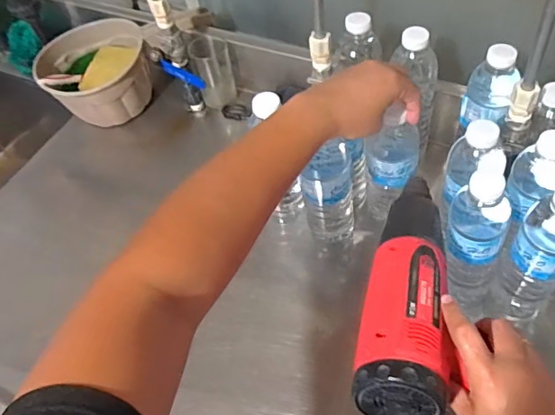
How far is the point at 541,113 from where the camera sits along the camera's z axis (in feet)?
1.87

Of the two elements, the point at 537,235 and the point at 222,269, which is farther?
the point at 537,235

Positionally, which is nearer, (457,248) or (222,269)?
(222,269)

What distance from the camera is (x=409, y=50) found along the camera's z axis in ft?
1.94

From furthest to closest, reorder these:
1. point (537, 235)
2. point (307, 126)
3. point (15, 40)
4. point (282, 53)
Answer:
point (15, 40) → point (282, 53) → point (537, 235) → point (307, 126)

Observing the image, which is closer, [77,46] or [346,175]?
[346,175]

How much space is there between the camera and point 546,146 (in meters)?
0.47

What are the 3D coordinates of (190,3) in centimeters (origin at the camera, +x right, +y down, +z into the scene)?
(-14.8, -35.3, 88.4)

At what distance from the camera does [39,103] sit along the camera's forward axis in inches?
55.11

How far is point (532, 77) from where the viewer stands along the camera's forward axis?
504 mm

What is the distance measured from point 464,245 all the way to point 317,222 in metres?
0.21

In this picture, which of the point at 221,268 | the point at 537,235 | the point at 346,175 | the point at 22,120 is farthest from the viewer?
the point at 22,120

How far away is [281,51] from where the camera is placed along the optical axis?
0.82m

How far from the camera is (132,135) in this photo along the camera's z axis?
0.85 meters

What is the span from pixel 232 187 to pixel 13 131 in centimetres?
123.1

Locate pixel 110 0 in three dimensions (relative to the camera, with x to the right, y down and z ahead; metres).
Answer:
(-0.314, -0.392, 0.980)

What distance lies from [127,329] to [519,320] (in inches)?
18.72

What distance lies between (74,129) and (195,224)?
0.62 meters

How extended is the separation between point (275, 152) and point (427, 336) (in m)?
0.18

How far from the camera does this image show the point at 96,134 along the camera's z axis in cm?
85.9

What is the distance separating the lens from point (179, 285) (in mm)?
313

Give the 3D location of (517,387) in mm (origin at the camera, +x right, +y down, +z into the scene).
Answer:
(174, 130, 357)

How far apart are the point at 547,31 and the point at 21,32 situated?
0.93 metres
